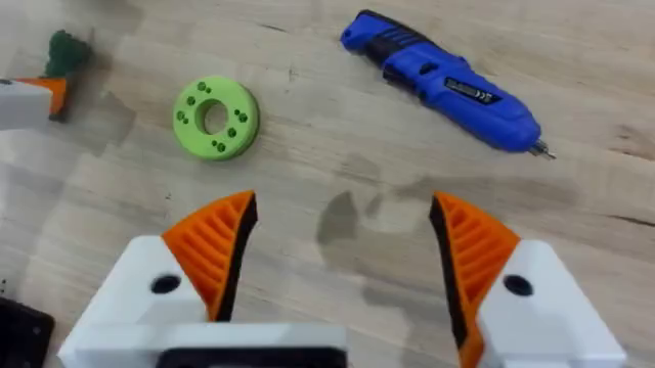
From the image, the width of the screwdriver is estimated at 0.049 m.
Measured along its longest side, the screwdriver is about 0.217 m.
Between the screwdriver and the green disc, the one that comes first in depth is the screwdriver.
